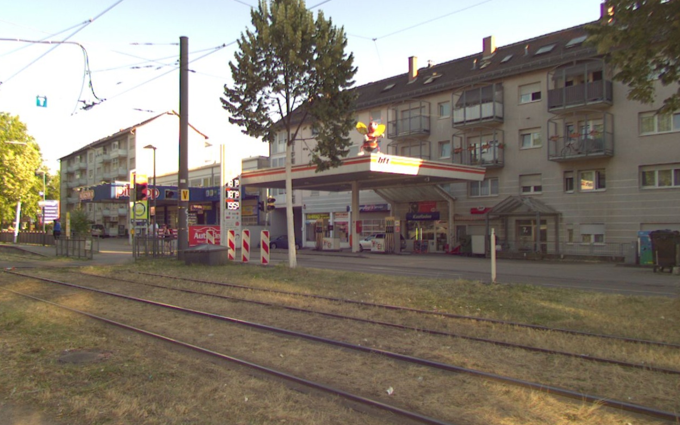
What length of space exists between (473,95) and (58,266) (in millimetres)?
30223

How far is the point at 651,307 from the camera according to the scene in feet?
31.1

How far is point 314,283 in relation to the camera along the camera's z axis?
13.1 m

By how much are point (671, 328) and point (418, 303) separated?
3.75 metres

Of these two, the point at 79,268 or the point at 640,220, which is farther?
the point at 640,220

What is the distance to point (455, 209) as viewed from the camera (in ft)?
135

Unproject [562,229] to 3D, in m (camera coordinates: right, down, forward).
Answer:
(13.52, 1.06, 35.79)

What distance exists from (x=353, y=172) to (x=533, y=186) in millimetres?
14147

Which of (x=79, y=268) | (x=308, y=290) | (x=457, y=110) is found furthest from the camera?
(x=457, y=110)

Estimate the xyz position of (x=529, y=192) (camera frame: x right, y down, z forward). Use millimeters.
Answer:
(12206, -1288, 37735)

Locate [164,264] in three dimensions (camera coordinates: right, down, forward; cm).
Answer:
(-618, 179, 1844)

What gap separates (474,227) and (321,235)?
1079 centimetres

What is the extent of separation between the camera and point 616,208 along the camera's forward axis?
33.8 m

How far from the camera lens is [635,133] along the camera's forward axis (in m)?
33.3

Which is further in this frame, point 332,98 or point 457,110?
point 457,110

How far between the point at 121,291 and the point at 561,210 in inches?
1198

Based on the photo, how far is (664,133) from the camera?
1272 inches

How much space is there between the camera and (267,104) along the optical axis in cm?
1541

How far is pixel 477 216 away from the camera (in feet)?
130

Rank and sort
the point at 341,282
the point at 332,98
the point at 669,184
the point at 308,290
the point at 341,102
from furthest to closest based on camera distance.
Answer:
the point at 669,184, the point at 341,102, the point at 332,98, the point at 341,282, the point at 308,290

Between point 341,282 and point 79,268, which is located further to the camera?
point 79,268

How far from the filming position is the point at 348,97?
1503cm

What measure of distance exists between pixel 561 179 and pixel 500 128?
5.35 meters
